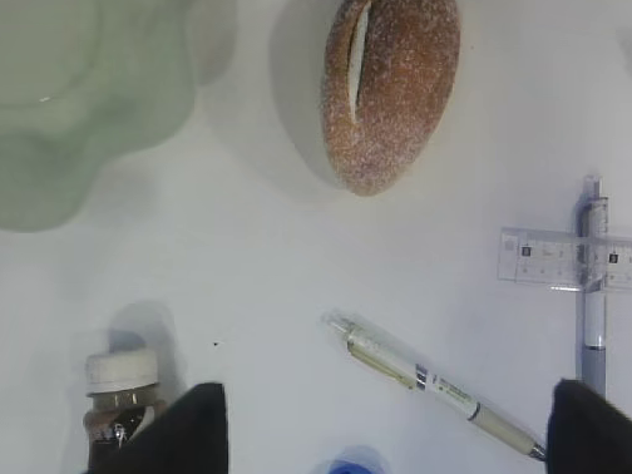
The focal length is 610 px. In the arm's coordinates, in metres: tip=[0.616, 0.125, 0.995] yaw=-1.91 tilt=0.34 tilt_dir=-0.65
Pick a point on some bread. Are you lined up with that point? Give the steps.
Bread: pixel (395, 33)
Where the gripper would land: (340, 303)
Error right in the image ≈ 0.022 m
Error up in the image ≈ 0.125 m
Image right, in the arm's axes = (cos(yaw), sin(yaw)) = (cos(-1.91), sin(-1.91)) = (-0.333, -0.943)
Image up, in the arm's axes = (-sin(yaw), cos(yaw)) = (0.943, -0.333)
Move = error right × image right + error up × image up = 0.022 × (-0.333, -0.943) + 0.125 × (0.943, -0.333) = (0.111, -0.062) m
Goal = tip + move = (0.616, 0.125) + (0.111, -0.062) = (0.727, 0.063) m
Length of the move = √(0.111² + (-0.062)²) = 0.127 m
Lined up (within 0.02 m)? 0.127 ≥ 0.02, so no
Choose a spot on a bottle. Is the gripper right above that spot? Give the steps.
Bottle: pixel (122, 378)
Where the gripper would land: (340, 303)
Error right in the image ≈ -0.103 m
Error up in the image ≈ -0.030 m
Image right, in the arm's axes = (cos(yaw), sin(yaw)) = (cos(-1.91), sin(-1.91)) = (-0.333, -0.943)
Image up, in the arm's axes = (-sin(yaw), cos(yaw)) = (0.943, -0.333)
Move = error right × image right + error up × image up = -0.103 × (-0.333, -0.943) + (-0.030) × (0.943, -0.333) = (0.006, 0.107) m
Goal = tip + move = (0.616, 0.125) + (0.006, 0.107) = (0.622, 0.232) m
Length of the move = √(0.006² + 0.107²) = 0.107 m
Lined up (within 0.02 m)? 0.107 ≥ 0.02, so no
